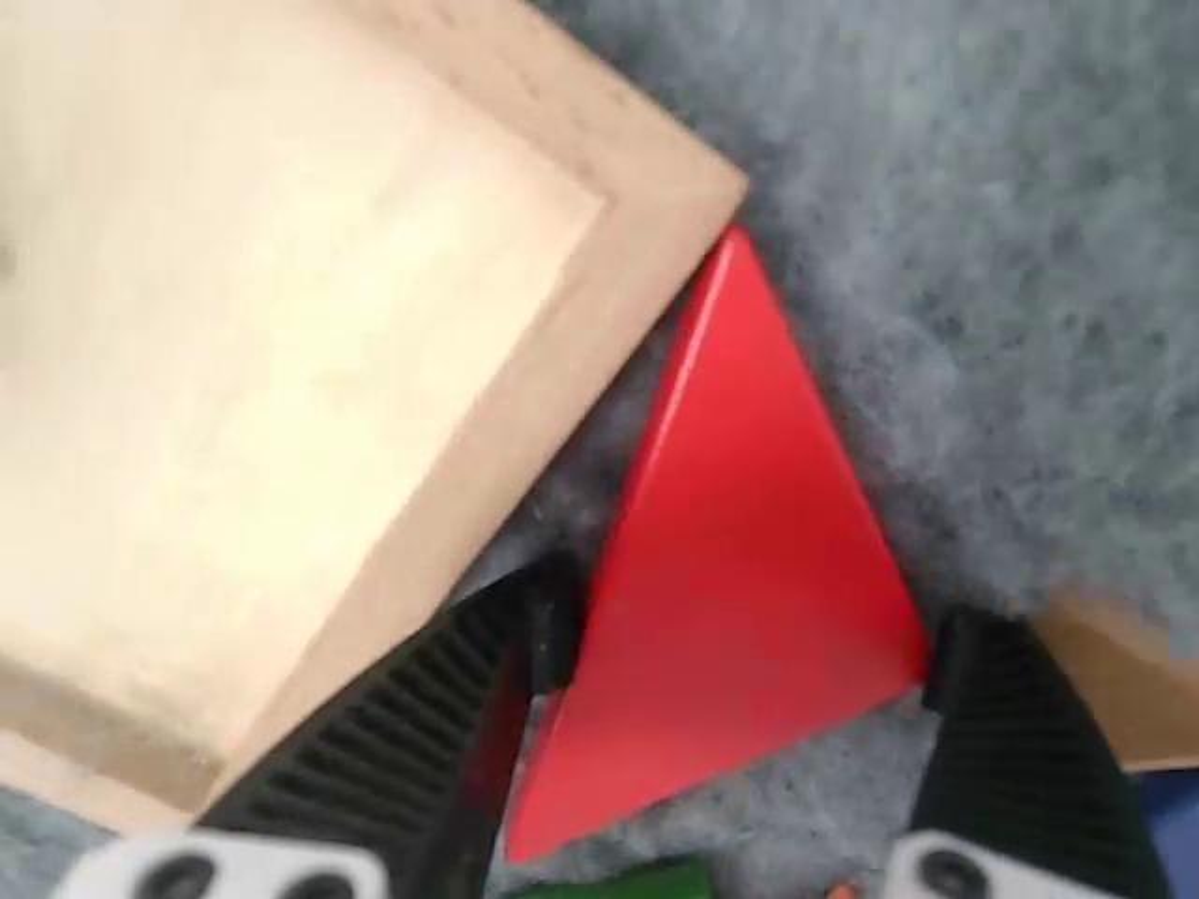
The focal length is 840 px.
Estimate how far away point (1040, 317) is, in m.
0.10
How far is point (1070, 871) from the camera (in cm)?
7.3
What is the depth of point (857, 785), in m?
0.13
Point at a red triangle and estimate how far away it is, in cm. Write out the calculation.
Position in the image: (752, 622)
Opposite edges: (610, 539), (927, 650)
Apparent size = √((927 − 610)² + (650 − 539)²) = 336 px
Real size ≈ 4.6 cm
Distance = focal length × real size ÷ apparent size = 840 × 4.6 ÷ 336 = 11.5 cm
